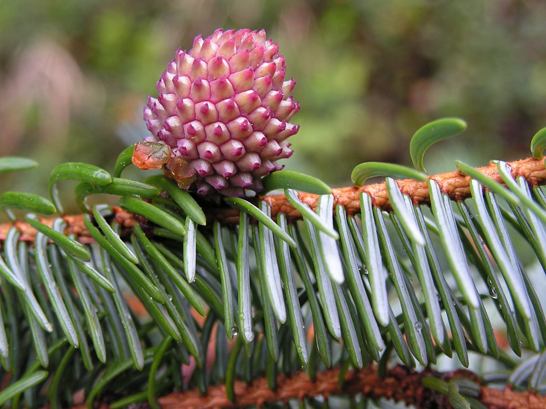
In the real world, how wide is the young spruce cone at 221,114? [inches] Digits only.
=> 0.8
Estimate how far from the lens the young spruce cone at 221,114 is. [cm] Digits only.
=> 8.4
